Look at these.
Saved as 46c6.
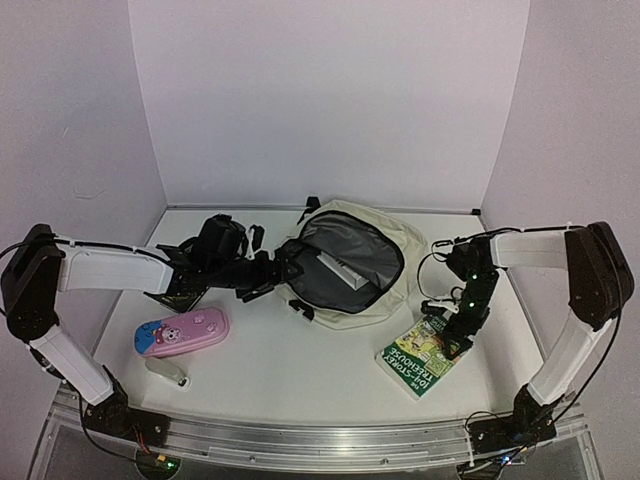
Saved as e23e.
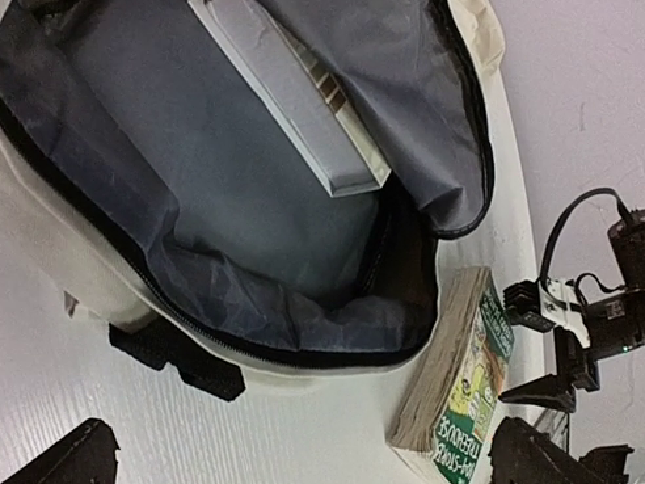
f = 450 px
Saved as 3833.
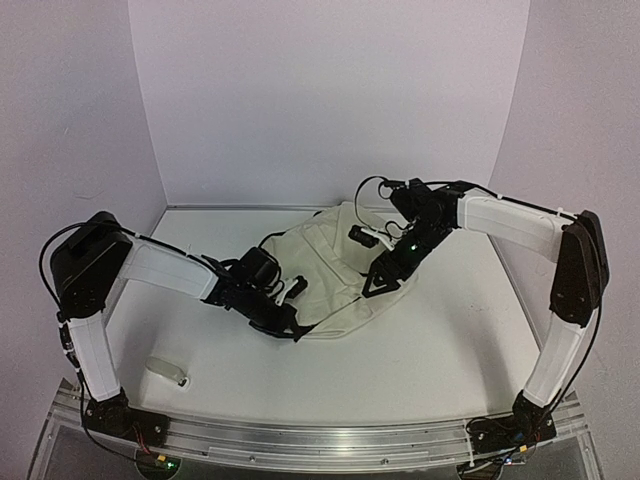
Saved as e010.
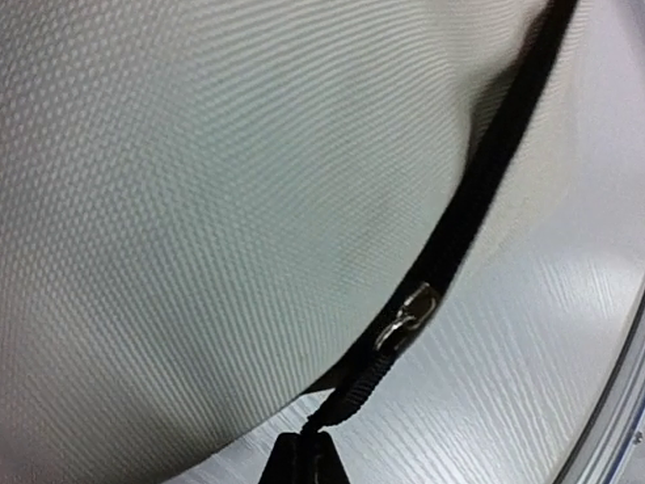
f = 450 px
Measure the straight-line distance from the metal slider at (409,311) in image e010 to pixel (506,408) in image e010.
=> 10.6 centimeters
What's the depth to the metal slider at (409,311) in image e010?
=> 11.6 centimeters
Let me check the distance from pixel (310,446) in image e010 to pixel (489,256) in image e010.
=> 11.0 centimeters
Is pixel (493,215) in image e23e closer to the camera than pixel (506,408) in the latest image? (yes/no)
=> no
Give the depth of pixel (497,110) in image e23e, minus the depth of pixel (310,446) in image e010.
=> 51.5 centimeters
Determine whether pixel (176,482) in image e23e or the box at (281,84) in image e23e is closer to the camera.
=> pixel (176,482) in image e23e
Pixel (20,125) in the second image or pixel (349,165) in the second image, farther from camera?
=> pixel (349,165) in the second image
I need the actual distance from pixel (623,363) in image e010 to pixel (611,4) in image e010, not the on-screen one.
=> 26.3 centimeters
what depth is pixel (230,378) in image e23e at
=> 19.9 centimeters
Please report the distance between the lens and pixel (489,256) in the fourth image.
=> 16.5 centimeters
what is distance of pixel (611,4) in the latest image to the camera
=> 25.4 centimeters
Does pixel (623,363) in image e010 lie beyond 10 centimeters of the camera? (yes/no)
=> yes
